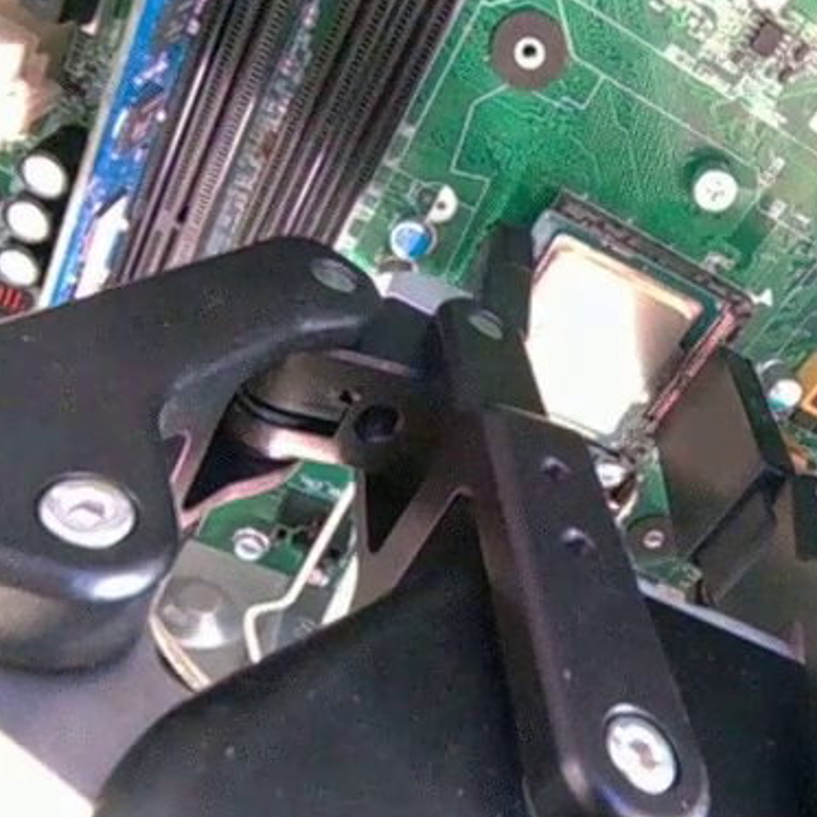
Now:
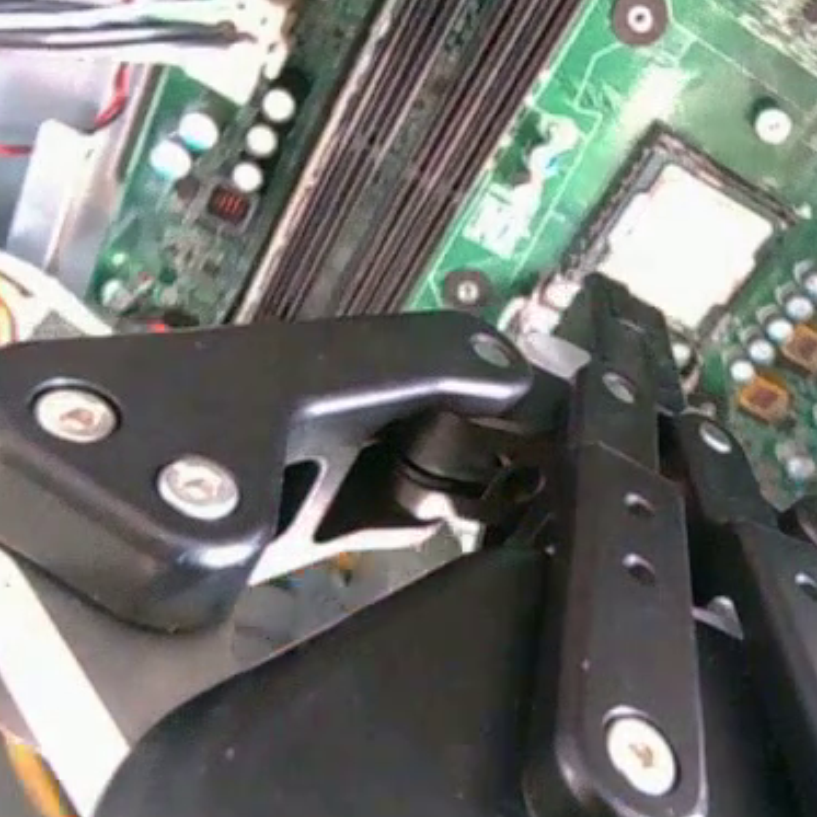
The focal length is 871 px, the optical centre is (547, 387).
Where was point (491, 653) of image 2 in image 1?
on the gripper
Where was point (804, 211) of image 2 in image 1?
[764, 297]
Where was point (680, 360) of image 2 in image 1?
[610, 481]
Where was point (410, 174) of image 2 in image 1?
hidden
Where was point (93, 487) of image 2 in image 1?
on the gripper
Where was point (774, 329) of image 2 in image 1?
hidden
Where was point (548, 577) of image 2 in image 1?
on the gripper
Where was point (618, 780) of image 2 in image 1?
on the gripper
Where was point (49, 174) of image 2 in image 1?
out of view
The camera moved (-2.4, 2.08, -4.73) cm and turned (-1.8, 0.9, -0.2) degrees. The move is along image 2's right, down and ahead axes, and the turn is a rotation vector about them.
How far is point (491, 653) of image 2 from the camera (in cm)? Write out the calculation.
Same point in image 1: it moves with the camera, so can't triangulate
Depth ≈ 7.6 cm
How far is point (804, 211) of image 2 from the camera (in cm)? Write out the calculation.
Same point in image 1: (764, 297)
Lens distortion: small
With the camera's turn undone = (764, 297) rotated by (1.8, -0.9, 0.2) degrees = (751, 270)
Parallax in y = 270 - 211 = 59 px
Pixels from centre = 270 - 387 = -117 px
Depth = (focal length × move down - pixels from centre × move ahead) / parallax = (871 × 2.08 - (-117) × (-4.73)) / 59 = (1811.68 - 553.41) / 59 = 1258.27 / 59 = 21.3 cm
